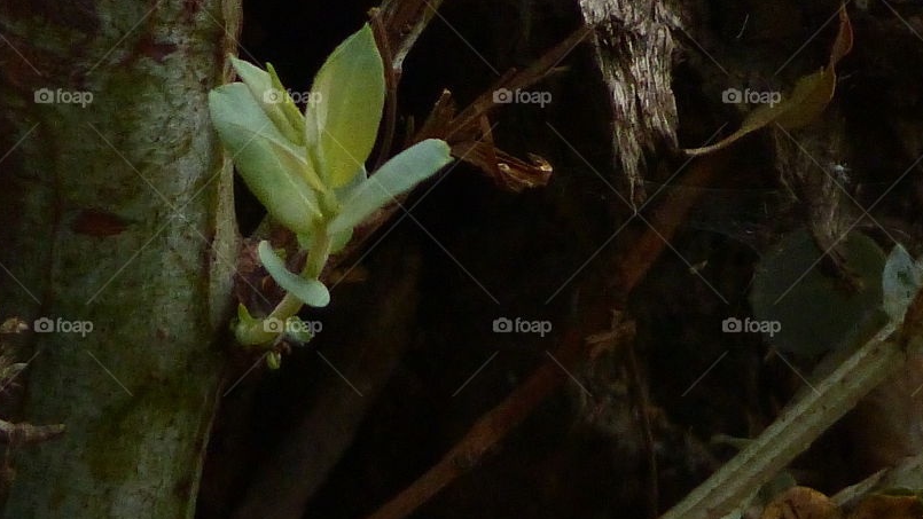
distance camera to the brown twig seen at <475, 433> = 35.4cm
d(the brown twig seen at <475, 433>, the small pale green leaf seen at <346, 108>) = 7.9cm
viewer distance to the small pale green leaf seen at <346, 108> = 30.4cm
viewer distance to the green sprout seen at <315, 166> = 30.1cm
